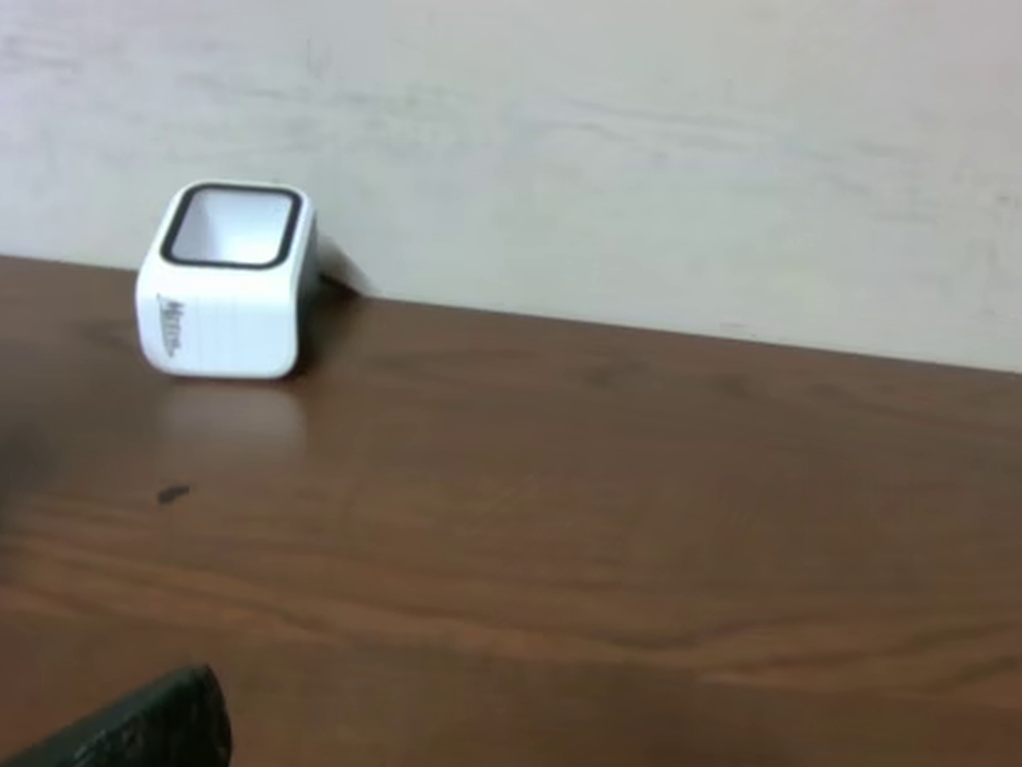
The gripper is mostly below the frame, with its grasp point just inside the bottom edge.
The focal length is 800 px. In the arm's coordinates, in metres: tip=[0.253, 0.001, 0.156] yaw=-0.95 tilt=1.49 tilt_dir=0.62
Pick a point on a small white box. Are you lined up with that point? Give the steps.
Small white box: at (232, 274)
Where the gripper would land if it went straight down: below the picture
Gap right in the picture ≈ -0.217 m
Gap up in the picture ≈ 0.376 m
Picture right, in the arm's axes = (cos(yaw), sin(yaw)) = (cos(-0.95), sin(-0.95)) = (0.582, -0.813)
Picture up, in the arm's axes = (-sin(yaw), cos(yaw)) = (0.813, 0.582)
Move = gap right * picture right + gap up * picture up = -0.217 * (0.582, -0.813) + 0.376 * (0.813, 0.582) = (0.179, 0.395) m
Target = tip + move = (0.253, 0.001) + (0.179, 0.395) = (0.432, 0.396) m
Length of the move = sqrt(0.179^2 + 0.395^2) = 0.434 m
Lined up (within 0.02 m)? 0.434 >= 0.02, so no
